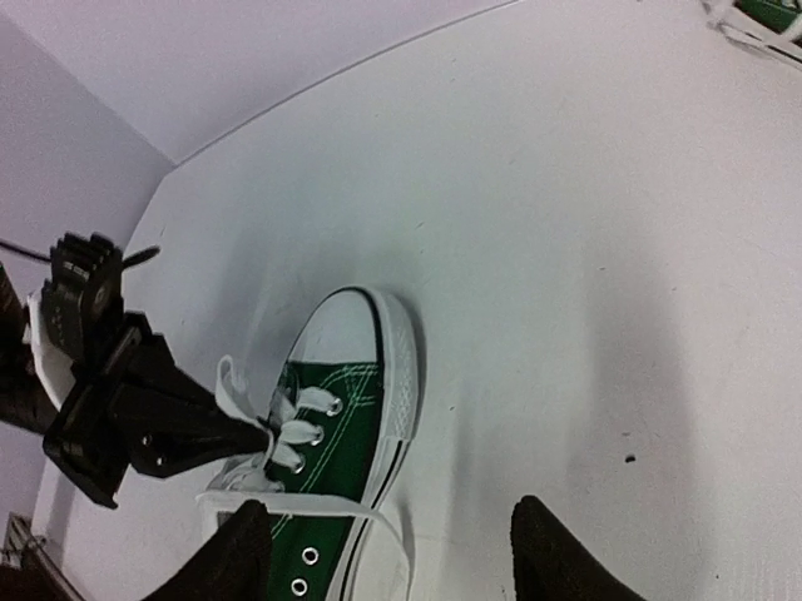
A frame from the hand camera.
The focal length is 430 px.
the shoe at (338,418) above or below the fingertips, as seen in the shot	above
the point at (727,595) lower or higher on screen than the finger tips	lower
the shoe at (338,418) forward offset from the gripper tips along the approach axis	10 centimetres
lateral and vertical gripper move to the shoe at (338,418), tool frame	left 3 centimetres, then down 5 centimetres
